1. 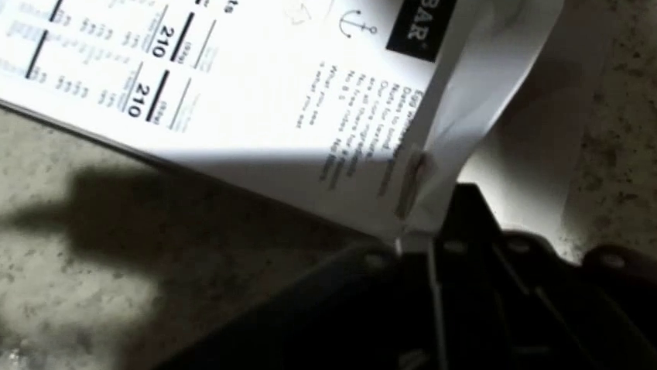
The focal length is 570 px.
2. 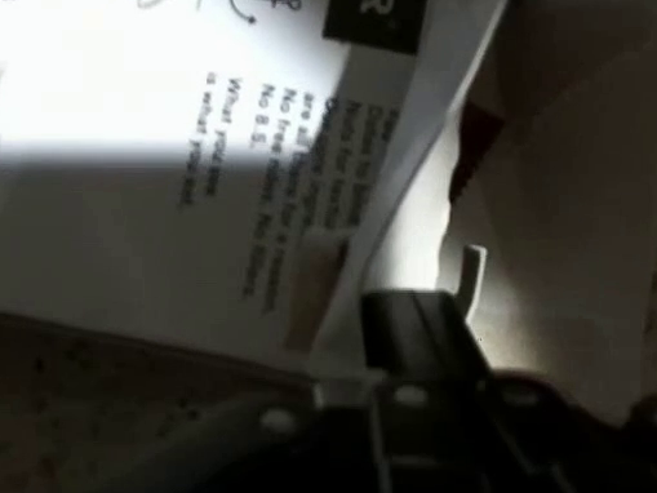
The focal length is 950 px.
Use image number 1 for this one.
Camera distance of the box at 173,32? It's roughly 21.3 centimetres from the lens.
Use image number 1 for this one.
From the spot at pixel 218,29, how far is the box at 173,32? It's about 1.7 centimetres.
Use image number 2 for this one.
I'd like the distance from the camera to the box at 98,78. Somewhere near 23.5 centimetres.
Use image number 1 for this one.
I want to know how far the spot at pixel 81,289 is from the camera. Roughly 27.2 centimetres from the viewpoint.
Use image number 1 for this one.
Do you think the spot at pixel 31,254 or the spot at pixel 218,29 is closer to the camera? The spot at pixel 218,29 is in front.
